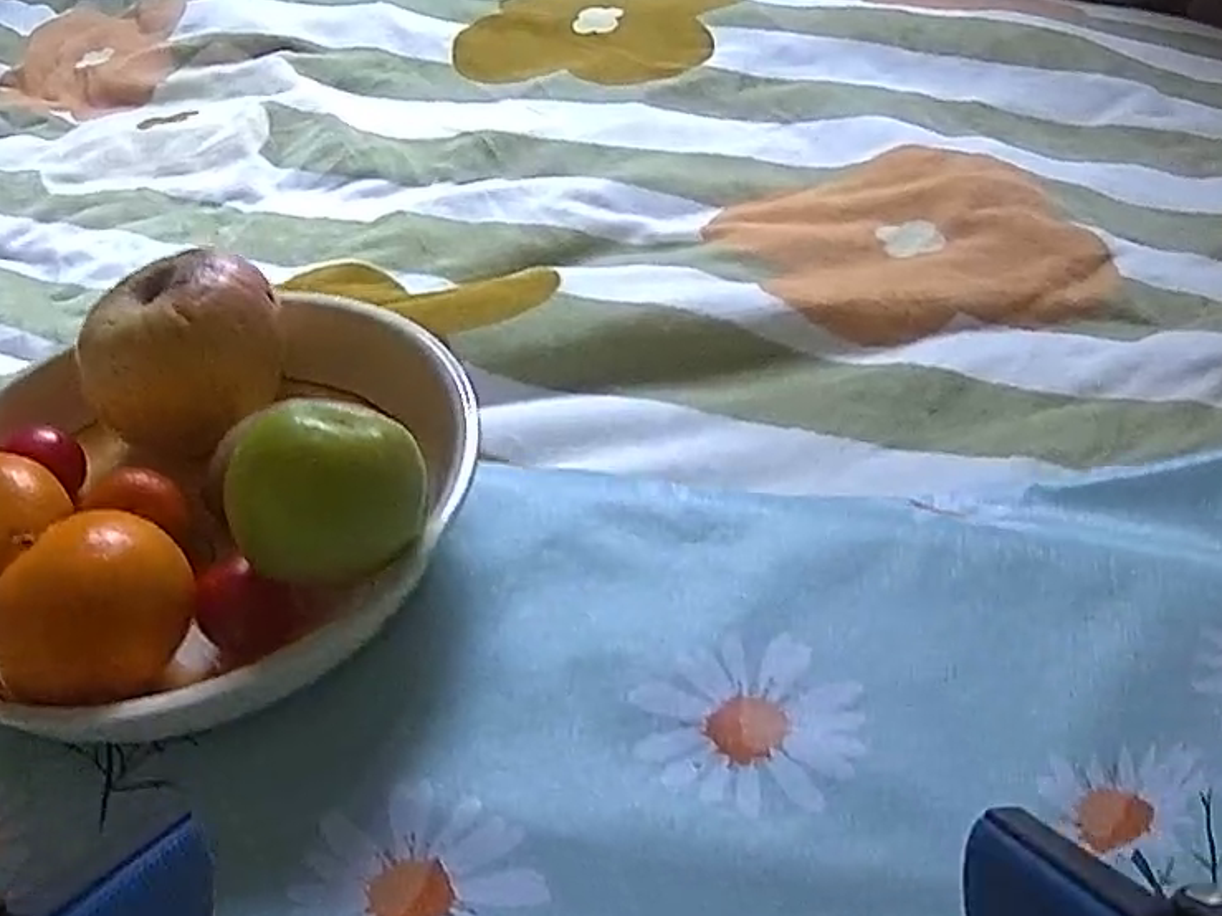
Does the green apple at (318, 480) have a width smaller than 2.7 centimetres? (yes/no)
No

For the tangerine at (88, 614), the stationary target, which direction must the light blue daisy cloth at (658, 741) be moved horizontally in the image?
left

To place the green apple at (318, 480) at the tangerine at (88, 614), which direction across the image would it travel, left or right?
left

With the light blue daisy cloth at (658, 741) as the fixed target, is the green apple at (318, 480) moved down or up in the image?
down

